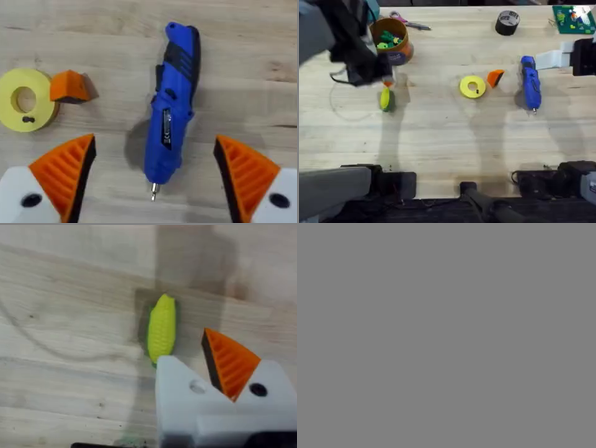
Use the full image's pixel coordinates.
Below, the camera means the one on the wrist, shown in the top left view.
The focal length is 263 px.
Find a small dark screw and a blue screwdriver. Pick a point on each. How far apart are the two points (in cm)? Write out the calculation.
Small dark screw: at (27, 118), depth: about 35.8 cm
Blue screwdriver: at (171, 115), depth: about 32.4 cm
Gap in the image plane: about 19.4 cm
Depth gap = 35.8 - 32.4 = 3.4 cm
Distance = sqrt(gap in the image plane^2 + depth gap^2) = sqrt(19.4^2 + 3.4^2) = 19.7 cm
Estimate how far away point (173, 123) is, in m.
0.324
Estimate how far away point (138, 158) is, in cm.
37.2
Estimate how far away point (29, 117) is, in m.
0.360
